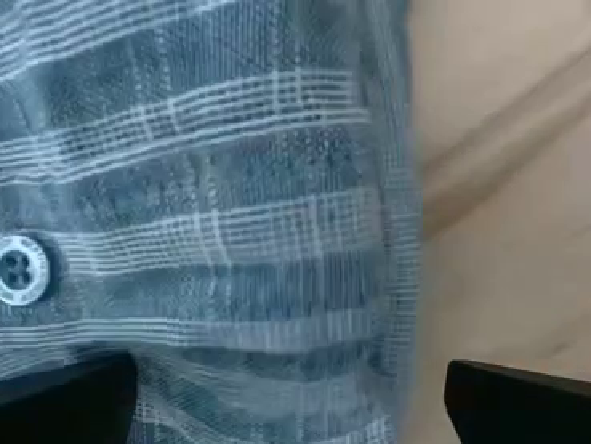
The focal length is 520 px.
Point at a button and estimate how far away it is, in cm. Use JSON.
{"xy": [16, 266], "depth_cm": 10.1}
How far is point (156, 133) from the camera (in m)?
0.084
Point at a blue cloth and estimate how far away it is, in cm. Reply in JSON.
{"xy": [170, 135], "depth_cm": 8.3}
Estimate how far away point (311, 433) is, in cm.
8.9
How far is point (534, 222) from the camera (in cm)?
10.5
